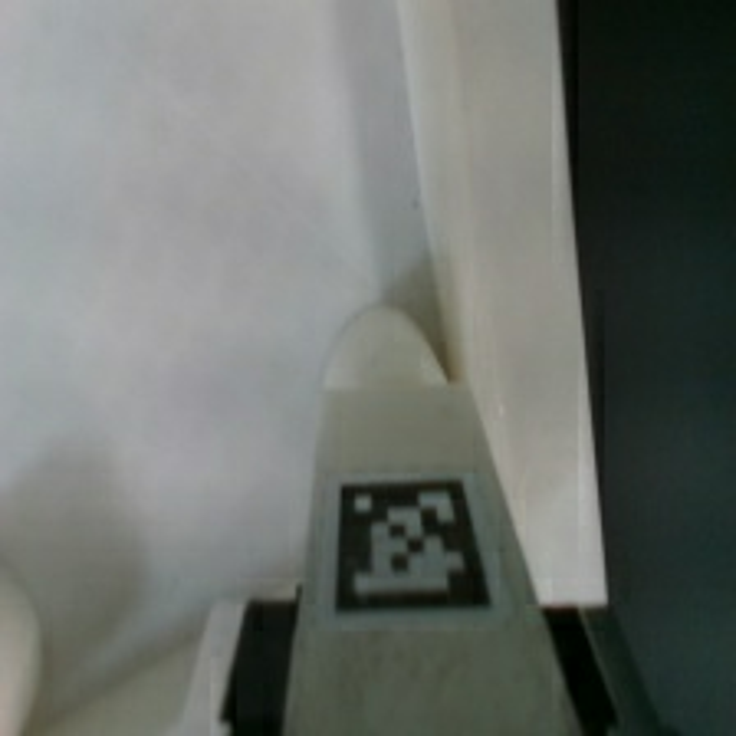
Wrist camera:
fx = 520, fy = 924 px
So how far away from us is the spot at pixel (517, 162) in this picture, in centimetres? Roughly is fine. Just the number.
11

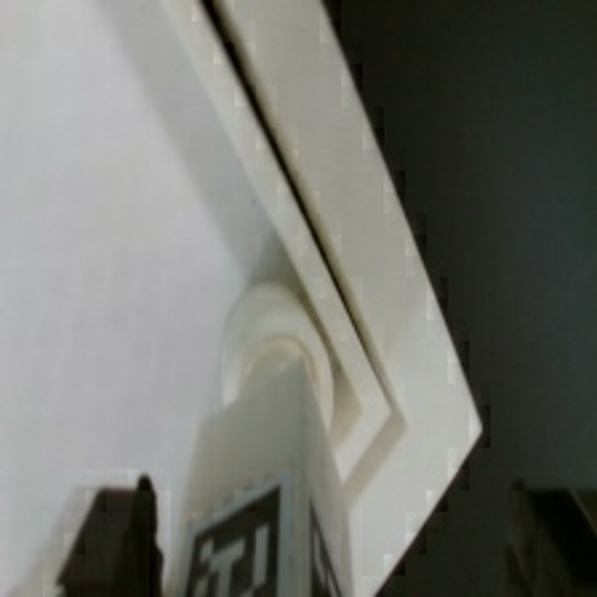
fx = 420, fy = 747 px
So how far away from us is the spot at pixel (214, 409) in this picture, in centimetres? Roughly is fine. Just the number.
15

